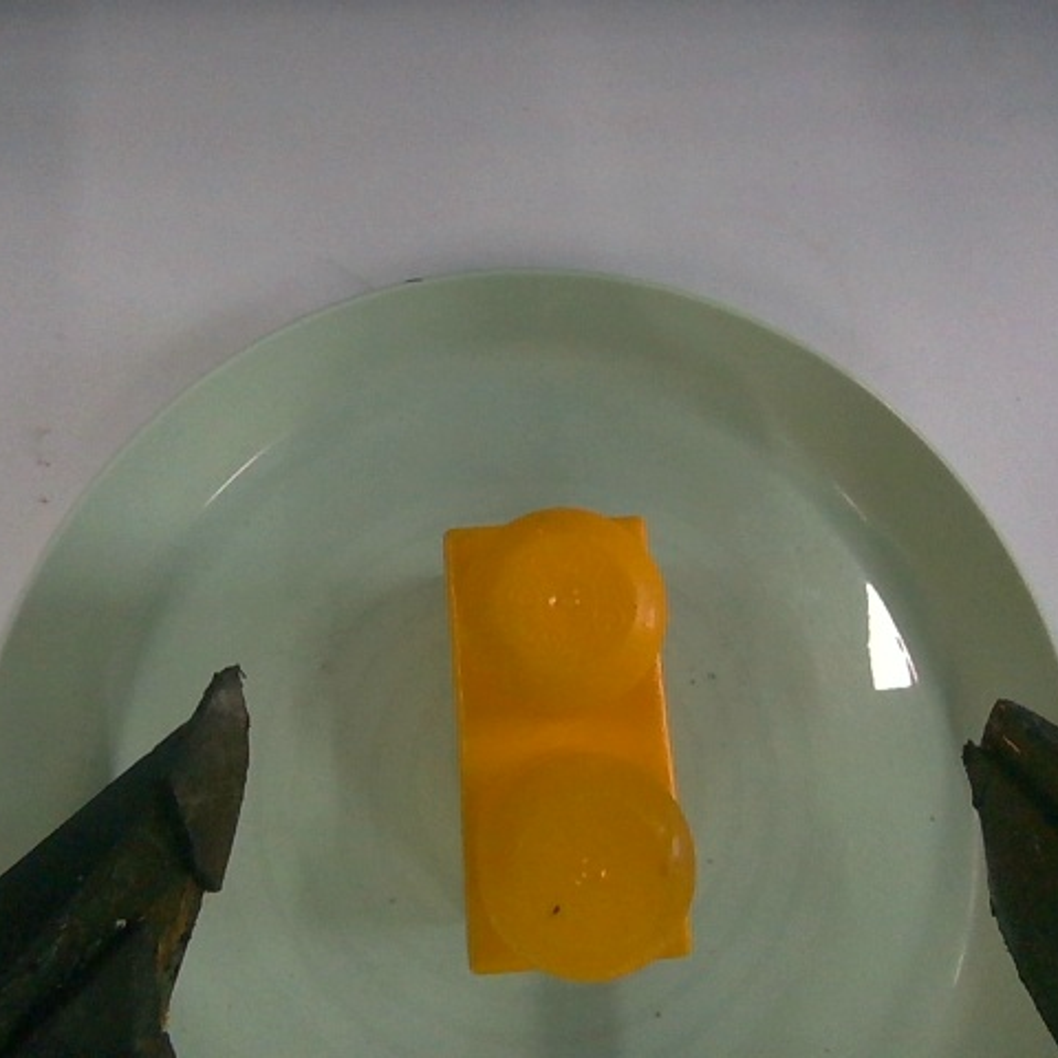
What's the yellow two-stud block's width (inches)? A rough figure will do. -> Approx. 1 in.
how big is the yellow two-stud block lengthwise
Use inches. A rough figure will do. -> Approx. 2 in.
